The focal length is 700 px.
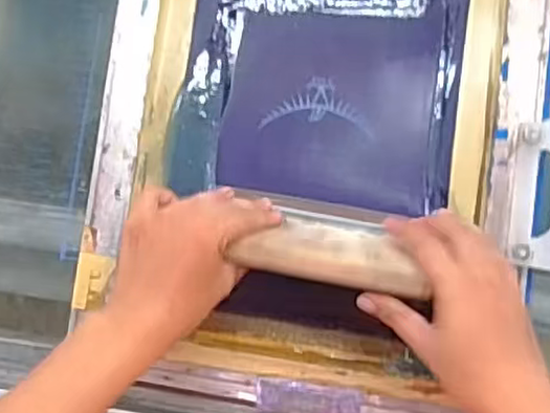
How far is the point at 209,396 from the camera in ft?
1.96

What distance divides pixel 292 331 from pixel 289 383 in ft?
0.16

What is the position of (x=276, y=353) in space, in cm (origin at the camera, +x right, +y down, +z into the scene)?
(0.0, 12.4, 61.1)

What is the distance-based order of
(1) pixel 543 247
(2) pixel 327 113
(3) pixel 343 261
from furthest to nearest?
(2) pixel 327 113 → (1) pixel 543 247 → (3) pixel 343 261

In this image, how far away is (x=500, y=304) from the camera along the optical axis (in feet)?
1.57

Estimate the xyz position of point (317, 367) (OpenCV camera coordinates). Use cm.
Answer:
(3.4, 13.1, 59.3)

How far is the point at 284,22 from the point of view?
2.029 feet

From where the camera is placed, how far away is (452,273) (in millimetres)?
485

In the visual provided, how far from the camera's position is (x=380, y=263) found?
0.50m

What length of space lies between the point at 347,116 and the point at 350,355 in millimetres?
205

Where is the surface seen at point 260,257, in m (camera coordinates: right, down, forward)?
(-0.011, 0.035, 0.502)

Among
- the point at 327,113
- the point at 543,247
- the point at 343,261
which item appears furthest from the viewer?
the point at 327,113

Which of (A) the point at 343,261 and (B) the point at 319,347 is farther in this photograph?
(B) the point at 319,347

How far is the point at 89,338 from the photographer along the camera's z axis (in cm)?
44.7

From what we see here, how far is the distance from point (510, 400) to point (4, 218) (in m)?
0.45

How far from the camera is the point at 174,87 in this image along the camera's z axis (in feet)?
2.05

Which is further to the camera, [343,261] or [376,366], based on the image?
[376,366]

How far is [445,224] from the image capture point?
1.710ft

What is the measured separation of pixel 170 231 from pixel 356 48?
254mm

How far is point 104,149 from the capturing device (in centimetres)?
60.8

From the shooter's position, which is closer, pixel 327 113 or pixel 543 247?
pixel 543 247

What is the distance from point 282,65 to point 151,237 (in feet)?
0.72

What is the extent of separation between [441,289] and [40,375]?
0.869 feet
